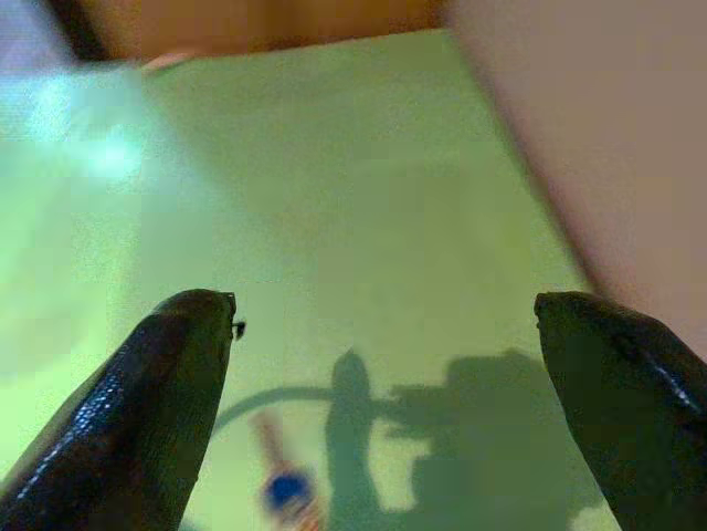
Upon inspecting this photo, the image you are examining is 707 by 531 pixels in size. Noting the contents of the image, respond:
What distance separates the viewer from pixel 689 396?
6.1cm

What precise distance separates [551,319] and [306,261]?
6.84 inches

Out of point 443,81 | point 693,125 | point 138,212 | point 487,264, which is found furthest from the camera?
point 443,81

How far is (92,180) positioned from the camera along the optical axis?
1.028 feet

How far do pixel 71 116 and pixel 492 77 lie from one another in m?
0.339

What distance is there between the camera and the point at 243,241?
268 millimetres

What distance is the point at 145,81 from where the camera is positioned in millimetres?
396

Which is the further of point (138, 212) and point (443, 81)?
point (443, 81)

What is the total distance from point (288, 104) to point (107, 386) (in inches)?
12.94

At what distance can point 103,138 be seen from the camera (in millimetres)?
345

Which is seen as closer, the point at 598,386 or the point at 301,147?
the point at 598,386

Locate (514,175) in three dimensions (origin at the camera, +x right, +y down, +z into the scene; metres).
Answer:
(0.104, -0.055, 0.286)

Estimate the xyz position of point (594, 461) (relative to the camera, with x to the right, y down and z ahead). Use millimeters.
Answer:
(44, 36, 80)

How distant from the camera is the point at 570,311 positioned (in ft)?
0.287

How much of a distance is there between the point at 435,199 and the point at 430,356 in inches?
4.23

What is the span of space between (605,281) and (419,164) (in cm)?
13.4

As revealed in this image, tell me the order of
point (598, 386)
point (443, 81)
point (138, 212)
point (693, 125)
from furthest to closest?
point (443, 81) → point (138, 212) → point (693, 125) → point (598, 386)

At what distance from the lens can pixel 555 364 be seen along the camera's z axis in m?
0.094

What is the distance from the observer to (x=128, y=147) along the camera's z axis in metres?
0.335

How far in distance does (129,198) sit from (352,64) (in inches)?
8.56

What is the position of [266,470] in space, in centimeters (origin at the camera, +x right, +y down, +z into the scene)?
(-3.5, 8.7, 18.6)

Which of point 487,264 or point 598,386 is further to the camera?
point 487,264

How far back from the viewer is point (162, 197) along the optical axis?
29.8 centimetres
